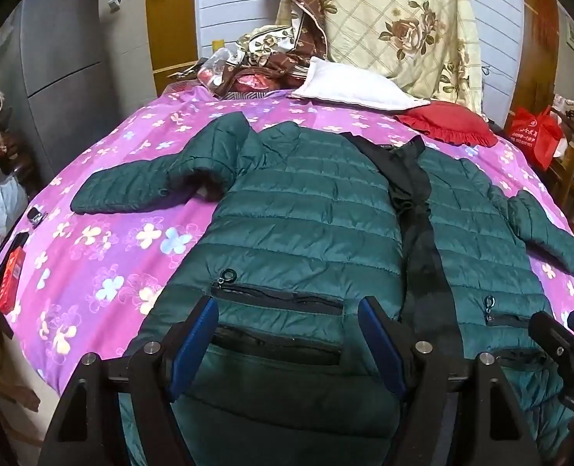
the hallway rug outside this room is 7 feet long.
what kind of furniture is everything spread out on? a bed
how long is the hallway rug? the hallway rug is 7 feet long.
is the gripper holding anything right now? no, nothing
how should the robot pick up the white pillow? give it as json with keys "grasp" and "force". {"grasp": "pinch one edge or corner", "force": "gentle"}
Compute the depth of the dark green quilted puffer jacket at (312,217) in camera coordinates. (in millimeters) 254 mm
